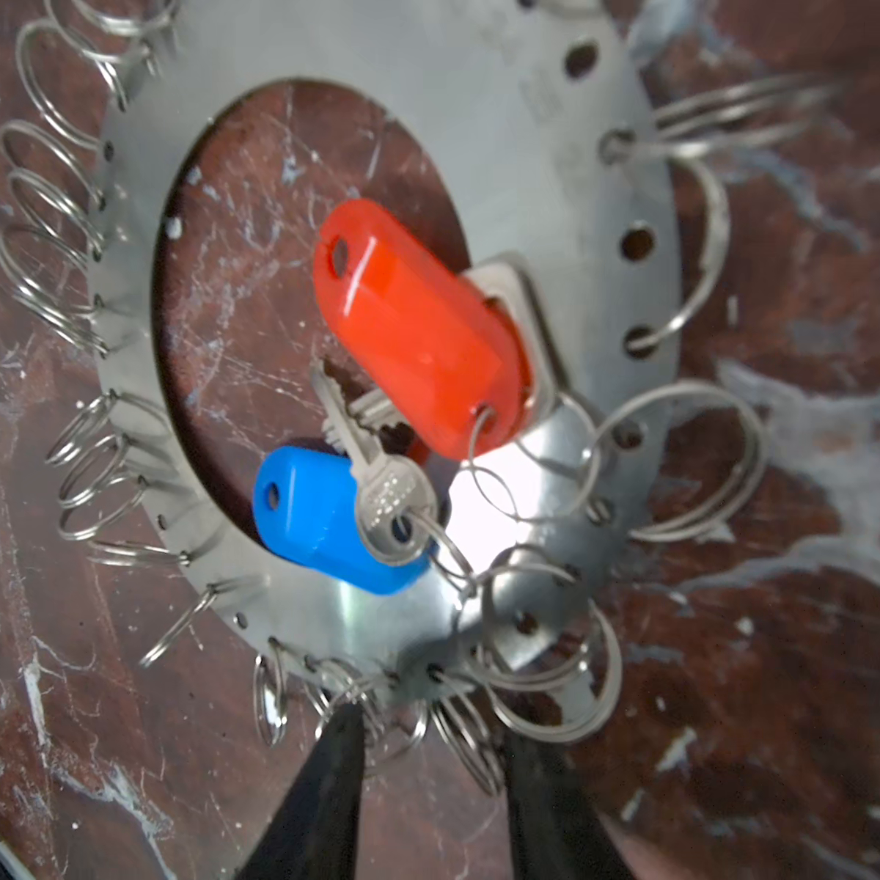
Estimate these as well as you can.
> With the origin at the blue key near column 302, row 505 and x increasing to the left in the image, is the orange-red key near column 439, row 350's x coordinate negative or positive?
negative
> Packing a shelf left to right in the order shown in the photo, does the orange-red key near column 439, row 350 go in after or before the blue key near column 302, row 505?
after
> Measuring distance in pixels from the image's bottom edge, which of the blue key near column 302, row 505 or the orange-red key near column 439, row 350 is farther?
the orange-red key
